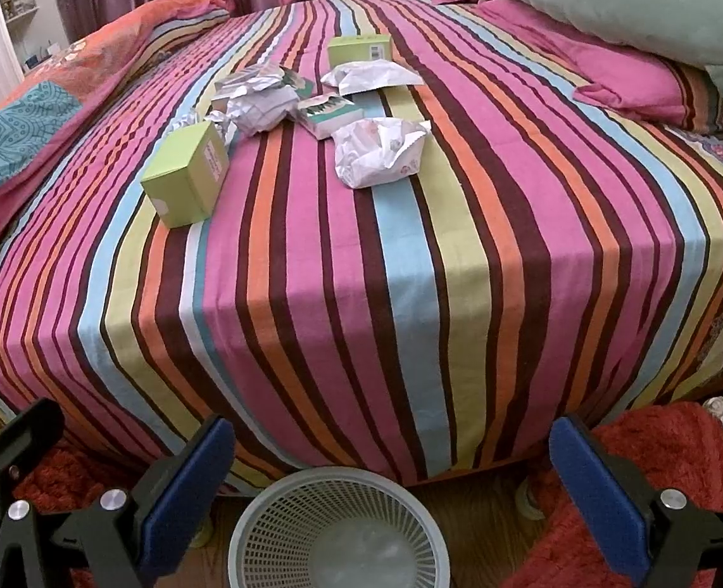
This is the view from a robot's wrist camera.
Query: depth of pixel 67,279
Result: ~30.7 centimeters.
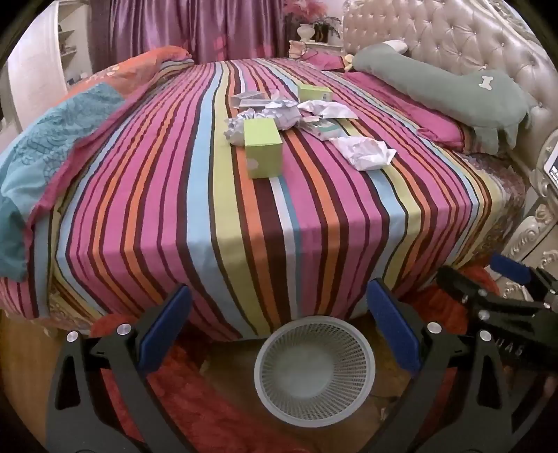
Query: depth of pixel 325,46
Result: ~133.9 centimeters.
